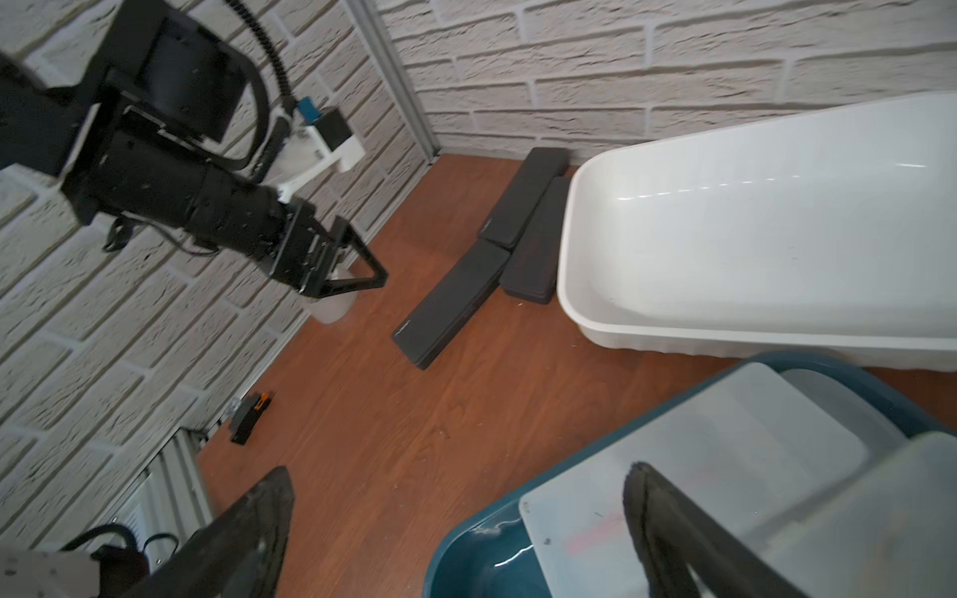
- If you pull the white tub near (745, 239) toward the centre of the photo, on which side of it are you, left or right?
- left
- Scanning this image left to right, as in English, would you reach the white tub near (745, 239) after or before the centre?
- after
